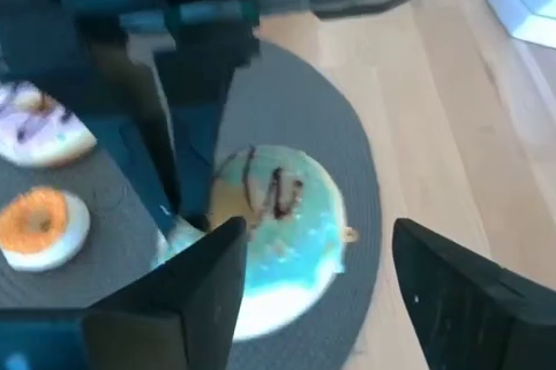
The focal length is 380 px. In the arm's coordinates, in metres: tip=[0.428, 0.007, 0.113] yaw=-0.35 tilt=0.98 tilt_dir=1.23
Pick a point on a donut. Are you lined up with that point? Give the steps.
Donut: at (277, 224)
Going straight down, the gripper lands at: (321, 261)
Gap right in the image ≈ -0.014 m
Gap up in the image ≈ 0.012 m
Image right, in the arm's axes = (cos(yaw), sin(yaw)) = (cos(-0.35), sin(-0.35)) = (0.939, -0.343)
Image up, in the arm's axes = (-sin(yaw), cos(yaw)) = (0.343, 0.939)
Move = gap right · image right + gap up · image up = -0.014 · (0.939, -0.343) + 0.012 · (0.343, 0.939) = (-0.009, 0.016) m
Target = tip + move = (0.428, 0.007) + (-0.009, 0.016) = (0.419, 0.023) m
Distance to move = √((-0.009)² + 0.016²) = 0.018 m
Lined up (within 0.02 m)? 0.018 < 0.02, so yes
